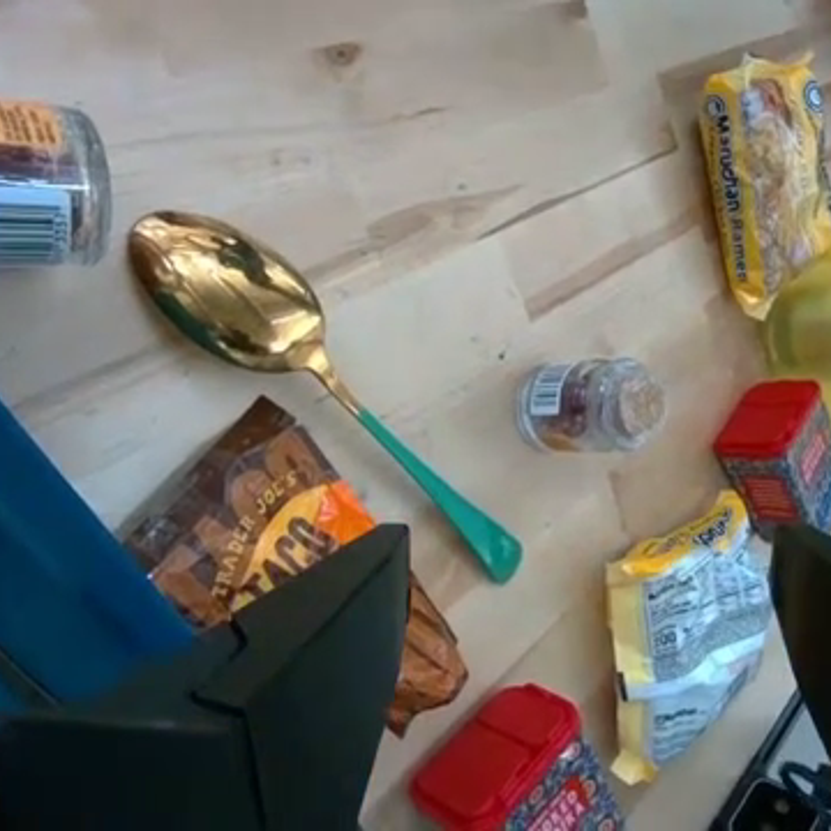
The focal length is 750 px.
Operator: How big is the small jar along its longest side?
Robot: about 2.6 in
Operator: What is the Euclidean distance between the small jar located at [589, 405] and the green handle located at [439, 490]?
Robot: about 2.8 in
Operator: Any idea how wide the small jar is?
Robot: about 1.5 in
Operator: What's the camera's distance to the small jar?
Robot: about 12.3 in
